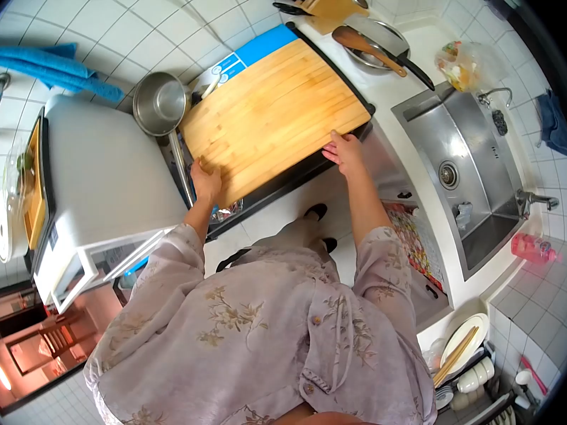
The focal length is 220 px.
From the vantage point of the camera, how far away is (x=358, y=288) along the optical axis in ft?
1.116

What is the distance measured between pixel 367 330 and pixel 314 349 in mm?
72

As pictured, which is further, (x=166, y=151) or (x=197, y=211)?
(x=166, y=151)

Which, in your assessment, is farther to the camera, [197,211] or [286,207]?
[286,207]

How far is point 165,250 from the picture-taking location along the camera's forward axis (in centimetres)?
35.6

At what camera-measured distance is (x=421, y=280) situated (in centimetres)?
81.4

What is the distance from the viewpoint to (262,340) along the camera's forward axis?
178mm

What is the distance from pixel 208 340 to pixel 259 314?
0.197 feet

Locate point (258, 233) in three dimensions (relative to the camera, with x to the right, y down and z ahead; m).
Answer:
(-0.160, 0.133, 1.401)

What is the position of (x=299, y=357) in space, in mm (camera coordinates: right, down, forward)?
(20, 151, 192)

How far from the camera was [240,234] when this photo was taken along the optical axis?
4.789 feet

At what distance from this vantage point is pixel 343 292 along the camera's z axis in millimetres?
271

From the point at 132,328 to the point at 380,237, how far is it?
1.206 feet

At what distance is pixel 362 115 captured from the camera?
46.2 centimetres

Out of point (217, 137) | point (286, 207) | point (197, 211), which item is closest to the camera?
point (197, 211)

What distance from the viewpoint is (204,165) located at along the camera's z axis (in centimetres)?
55.2

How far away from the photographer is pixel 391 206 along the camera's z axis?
3.204 ft

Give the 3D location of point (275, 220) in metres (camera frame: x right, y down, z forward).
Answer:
(-0.049, 0.047, 1.338)

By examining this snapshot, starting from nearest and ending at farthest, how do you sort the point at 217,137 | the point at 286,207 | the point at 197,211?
1. the point at 197,211
2. the point at 217,137
3. the point at 286,207

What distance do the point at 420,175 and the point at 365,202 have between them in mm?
271

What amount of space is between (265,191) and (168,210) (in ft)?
1.490

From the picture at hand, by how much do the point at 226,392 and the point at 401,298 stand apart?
0.267 m
